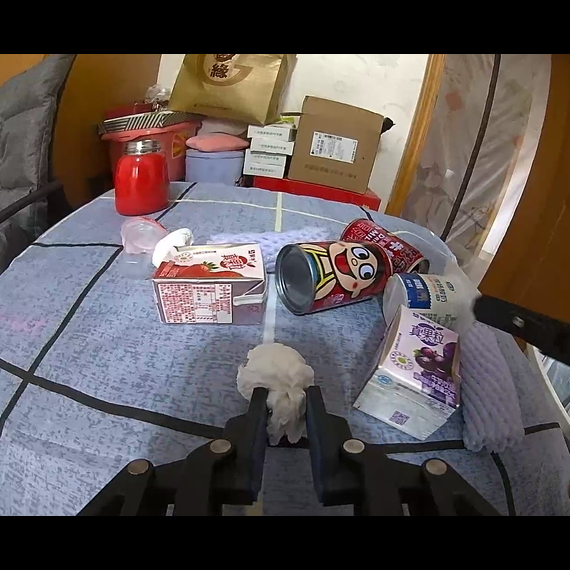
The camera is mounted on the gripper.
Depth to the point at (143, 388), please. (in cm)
13

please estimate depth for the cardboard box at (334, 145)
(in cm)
71

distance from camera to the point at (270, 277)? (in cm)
23

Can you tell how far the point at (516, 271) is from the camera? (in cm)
100

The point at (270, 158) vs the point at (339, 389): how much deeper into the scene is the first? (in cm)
58

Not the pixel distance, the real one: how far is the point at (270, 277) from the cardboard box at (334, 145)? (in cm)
64

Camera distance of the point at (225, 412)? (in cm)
12

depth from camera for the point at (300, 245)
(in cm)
19

